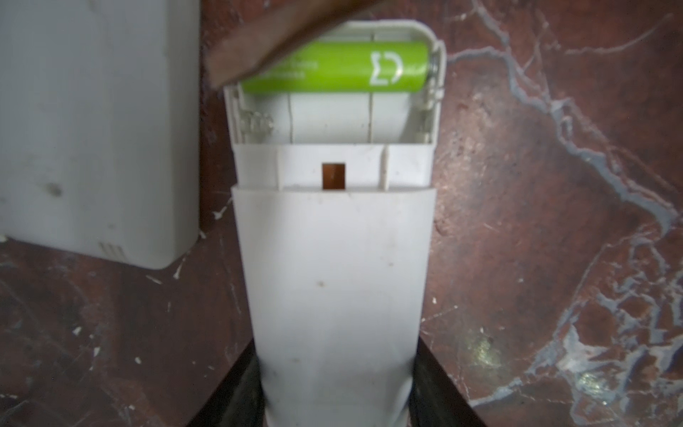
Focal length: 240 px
I'm trying to tell which is farther from the camera, pixel (506,343) or pixel (366,356).

Pixel (506,343)

What's the spatial distance between pixel (186,360) and pixel (365,79)? Report lengths in inches.

Roughly 4.9 inches

How far does pixel (186,360) lie from the point of view of this shot? Report lengths in inches.

Roughly 4.0 inches

